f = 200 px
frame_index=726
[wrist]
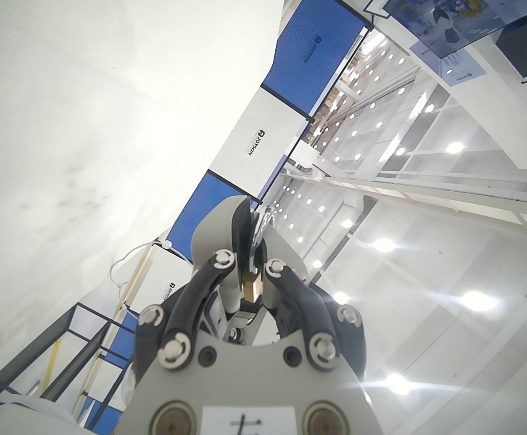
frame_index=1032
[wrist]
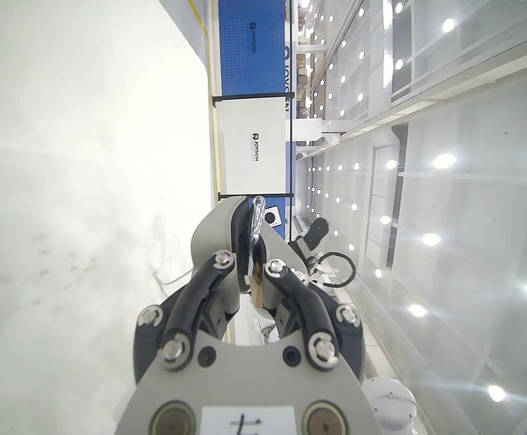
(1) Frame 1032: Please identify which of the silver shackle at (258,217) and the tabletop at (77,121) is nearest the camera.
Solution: The silver shackle.
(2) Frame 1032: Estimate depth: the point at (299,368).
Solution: 0.058 m.
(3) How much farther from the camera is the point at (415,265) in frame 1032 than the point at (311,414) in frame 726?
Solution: 4.397 m.
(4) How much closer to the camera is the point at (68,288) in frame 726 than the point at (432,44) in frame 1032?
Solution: 3.261 m.
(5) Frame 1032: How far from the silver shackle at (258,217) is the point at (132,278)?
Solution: 0.253 m.
